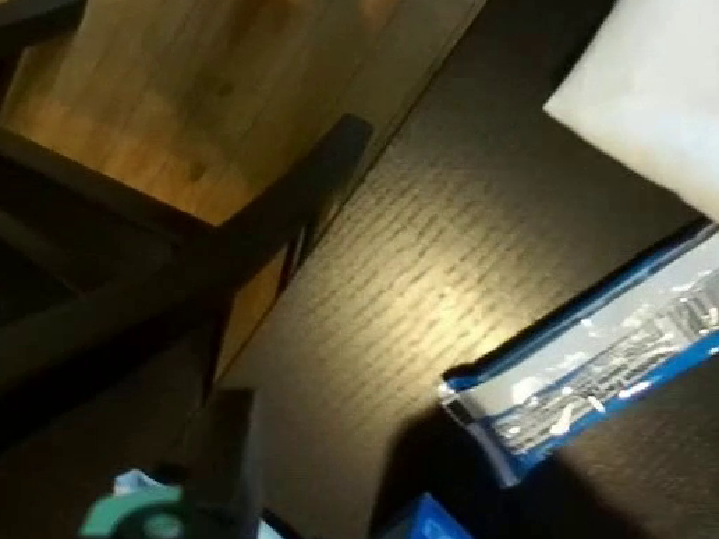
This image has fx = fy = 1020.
Say the depth of the spot at x=499, y=424.

41.6 centimeters.

What's the camera's distance to the spot at x=641, y=364?

39.4 centimeters.

Tell me which of the spot at x=301, y=302 and the spot at x=680, y=148 sits nearer to the lens.

The spot at x=680, y=148.

Compute the depth of the spot at x=205, y=301 in camera coordinates.

67.0 centimeters.

